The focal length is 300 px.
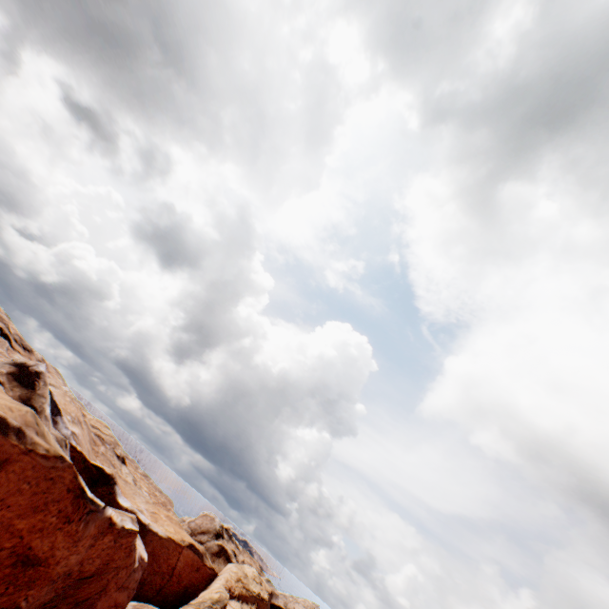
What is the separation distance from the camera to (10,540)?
31.6 feet

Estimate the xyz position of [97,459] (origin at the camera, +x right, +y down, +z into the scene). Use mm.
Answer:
(-23853, 17821, 35094)

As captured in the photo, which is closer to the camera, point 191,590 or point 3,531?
point 3,531

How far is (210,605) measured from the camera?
26672mm

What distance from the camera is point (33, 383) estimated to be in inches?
880

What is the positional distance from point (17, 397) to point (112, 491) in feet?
43.0

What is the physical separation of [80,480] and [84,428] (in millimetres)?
28775

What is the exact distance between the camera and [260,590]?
34531mm

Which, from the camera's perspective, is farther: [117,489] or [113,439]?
[113,439]

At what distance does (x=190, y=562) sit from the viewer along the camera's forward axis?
30.2 metres

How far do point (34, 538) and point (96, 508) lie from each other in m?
2.54

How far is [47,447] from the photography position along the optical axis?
982 centimetres

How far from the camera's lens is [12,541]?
972cm

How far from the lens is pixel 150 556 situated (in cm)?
2759

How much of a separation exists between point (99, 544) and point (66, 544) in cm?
306

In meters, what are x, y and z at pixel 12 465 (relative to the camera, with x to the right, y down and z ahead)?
(-8.40, 4.64, 8.77)

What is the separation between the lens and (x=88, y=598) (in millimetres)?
15805

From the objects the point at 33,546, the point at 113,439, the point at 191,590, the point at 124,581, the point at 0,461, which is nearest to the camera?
the point at 0,461

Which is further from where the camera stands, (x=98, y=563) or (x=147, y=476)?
(x=147, y=476)

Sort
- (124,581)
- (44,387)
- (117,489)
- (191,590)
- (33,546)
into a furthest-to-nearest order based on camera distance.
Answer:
(191,590) > (117,489) > (44,387) > (124,581) > (33,546)

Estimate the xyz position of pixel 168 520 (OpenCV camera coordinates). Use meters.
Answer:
(-15.34, 24.38, 34.44)

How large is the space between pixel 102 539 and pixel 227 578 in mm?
25109

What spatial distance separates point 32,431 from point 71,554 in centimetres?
660
